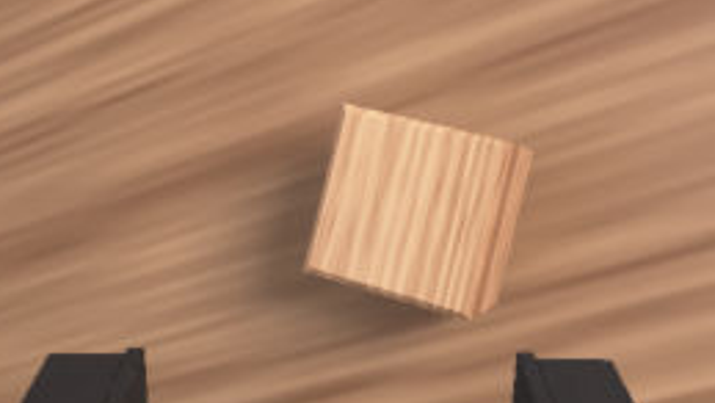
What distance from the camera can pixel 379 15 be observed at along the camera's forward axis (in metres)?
0.190

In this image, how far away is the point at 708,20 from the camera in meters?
0.170

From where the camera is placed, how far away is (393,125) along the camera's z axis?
0.512 ft

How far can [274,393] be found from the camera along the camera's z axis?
197 millimetres

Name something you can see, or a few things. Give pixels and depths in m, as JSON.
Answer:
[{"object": "block", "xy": [418, 211], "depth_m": 0.155}]

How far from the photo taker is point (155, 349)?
0.206 meters

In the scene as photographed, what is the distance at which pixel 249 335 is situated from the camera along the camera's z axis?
19.9 cm

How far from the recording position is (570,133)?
17.8 cm

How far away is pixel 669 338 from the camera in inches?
6.79
